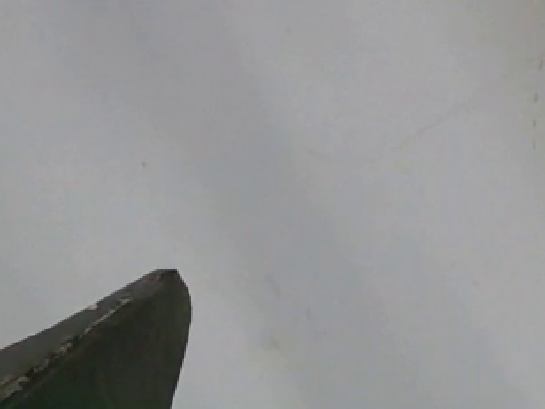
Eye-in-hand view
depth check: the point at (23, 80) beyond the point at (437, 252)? yep
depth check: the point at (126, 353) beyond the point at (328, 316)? nope
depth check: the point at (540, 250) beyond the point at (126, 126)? nope
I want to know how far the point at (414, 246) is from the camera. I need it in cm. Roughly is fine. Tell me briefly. Roughly 39 centimetres.
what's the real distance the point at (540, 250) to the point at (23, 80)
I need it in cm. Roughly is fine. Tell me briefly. It comes to 32 centimetres.
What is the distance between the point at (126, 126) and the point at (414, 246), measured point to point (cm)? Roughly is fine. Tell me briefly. I'd say 18 centimetres.
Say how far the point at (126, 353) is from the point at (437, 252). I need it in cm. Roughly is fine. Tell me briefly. Around 28 centimetres.
